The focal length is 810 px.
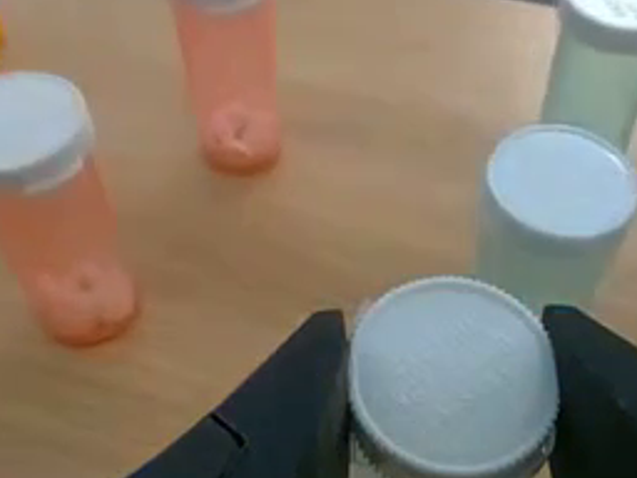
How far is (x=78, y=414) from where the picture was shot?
0.580 feet

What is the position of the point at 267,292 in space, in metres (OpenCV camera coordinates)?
(-0.012, 0.013, 0.194)

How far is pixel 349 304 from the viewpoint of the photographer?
191 mm

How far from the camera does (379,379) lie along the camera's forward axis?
0.307 feet

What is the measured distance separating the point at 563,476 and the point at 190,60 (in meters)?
0.137

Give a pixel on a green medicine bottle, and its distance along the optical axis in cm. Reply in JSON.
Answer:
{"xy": [446, 409], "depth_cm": 9.2}

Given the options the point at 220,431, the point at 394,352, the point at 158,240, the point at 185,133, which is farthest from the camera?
the point at 185,133

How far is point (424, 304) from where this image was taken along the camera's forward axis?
9.9 cm

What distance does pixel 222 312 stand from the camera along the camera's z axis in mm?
191

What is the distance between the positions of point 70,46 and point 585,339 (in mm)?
203

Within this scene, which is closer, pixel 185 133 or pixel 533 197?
pixel 533 197

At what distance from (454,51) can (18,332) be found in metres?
0.144

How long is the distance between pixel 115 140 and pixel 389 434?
15.9 cm

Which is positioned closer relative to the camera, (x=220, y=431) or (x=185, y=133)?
(x=220, y=431)

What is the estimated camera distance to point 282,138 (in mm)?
224

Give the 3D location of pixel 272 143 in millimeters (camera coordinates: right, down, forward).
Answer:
(-12, -26, 215)

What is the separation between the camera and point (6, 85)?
151mm

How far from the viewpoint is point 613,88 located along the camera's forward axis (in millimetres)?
174
